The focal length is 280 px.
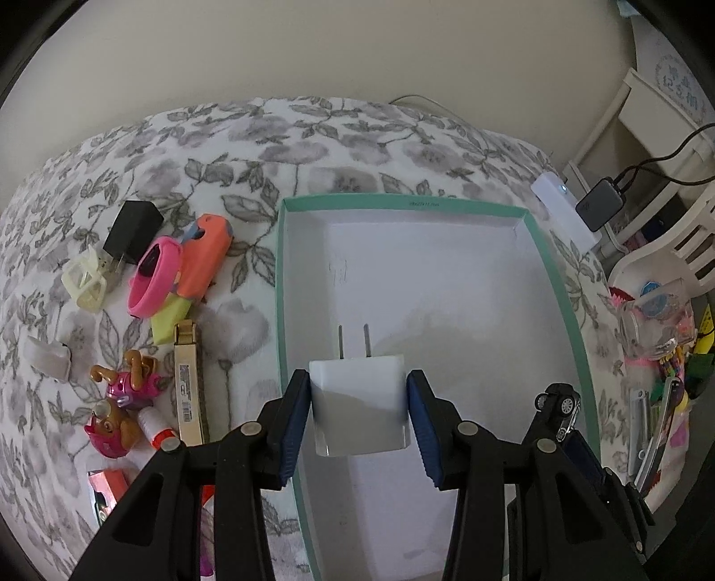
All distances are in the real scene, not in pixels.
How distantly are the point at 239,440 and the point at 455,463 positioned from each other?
6.3 cm

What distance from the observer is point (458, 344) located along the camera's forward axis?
186mm

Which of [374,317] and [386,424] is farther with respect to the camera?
[374,317]

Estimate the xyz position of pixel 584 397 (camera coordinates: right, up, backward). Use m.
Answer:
(0.190, -0.076, -0.161)

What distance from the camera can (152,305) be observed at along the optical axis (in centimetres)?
14.9

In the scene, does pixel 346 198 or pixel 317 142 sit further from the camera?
pixel 317 142

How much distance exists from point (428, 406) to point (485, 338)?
12.4 centimetres

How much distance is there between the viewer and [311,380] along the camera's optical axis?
11.0 cm

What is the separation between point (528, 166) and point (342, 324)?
0.374 meters

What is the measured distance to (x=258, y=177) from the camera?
0.746 ft

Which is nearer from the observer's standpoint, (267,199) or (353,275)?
(353,275)

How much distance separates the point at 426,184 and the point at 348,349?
18.3 cm

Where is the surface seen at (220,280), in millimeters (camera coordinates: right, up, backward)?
(-101, 20, -186)

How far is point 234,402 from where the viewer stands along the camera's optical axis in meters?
0.156

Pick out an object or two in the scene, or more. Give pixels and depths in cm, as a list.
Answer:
- white plug adapter (360, 409): 10.6 cm
- floral cloth (233, 134): 25.5 cm
- tray (279, 286): 16.6 cm

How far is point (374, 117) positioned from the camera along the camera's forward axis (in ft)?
0.967

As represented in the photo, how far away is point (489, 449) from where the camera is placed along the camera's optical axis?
0.065 meters

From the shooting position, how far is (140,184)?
0.215 m
